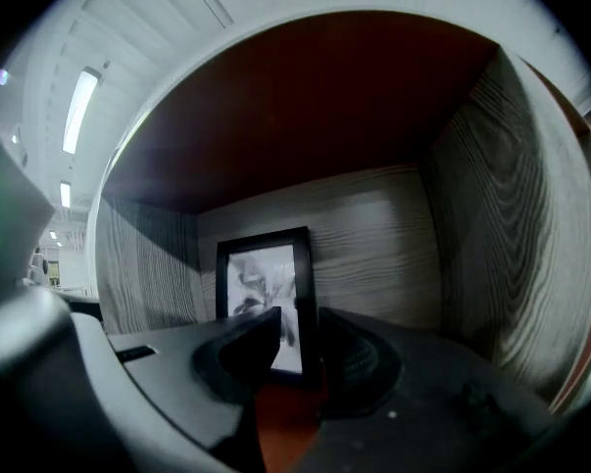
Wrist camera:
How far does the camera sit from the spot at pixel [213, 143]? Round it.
about 8 centimetres
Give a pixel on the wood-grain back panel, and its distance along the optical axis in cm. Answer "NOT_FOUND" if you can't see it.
[373, 250], 13 centimetres
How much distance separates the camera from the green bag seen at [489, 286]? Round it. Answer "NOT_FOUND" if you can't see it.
NOT_FOUND
